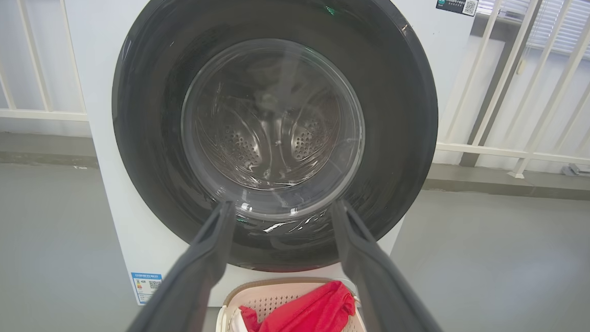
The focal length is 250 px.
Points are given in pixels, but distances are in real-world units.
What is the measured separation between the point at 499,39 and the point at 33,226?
2.097m

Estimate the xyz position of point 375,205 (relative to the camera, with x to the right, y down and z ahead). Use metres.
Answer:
(0.136, 0.068, 0.431)

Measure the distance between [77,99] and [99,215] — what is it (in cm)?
52.9

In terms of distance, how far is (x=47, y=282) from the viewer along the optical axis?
23.40 inches

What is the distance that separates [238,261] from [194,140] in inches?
9.38

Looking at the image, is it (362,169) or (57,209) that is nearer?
(362,169)

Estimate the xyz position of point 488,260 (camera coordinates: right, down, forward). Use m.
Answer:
(0.669, 0.327, 0.871)

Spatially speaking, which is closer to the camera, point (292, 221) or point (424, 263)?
point (292, 221)

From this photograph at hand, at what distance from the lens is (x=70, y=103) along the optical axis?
0.991 meters

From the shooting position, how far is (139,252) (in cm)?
49.3

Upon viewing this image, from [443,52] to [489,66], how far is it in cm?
123.2

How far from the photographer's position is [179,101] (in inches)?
14.69

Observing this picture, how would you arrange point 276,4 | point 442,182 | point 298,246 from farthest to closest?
point 442,182, point 298,246, point 276,4

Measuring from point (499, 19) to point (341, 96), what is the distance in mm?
1319

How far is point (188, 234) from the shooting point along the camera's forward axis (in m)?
0.438

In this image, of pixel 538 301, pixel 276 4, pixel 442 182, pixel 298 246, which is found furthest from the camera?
pixel 442 182

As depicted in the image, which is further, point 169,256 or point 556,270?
point 556,270

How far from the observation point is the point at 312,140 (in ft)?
1.471

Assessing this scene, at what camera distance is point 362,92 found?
37.9 cm

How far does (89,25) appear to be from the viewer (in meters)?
0.318

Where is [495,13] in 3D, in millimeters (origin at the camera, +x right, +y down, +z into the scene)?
(906, -688, 1111)

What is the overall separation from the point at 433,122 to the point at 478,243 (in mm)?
851

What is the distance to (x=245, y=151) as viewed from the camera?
0.458 m
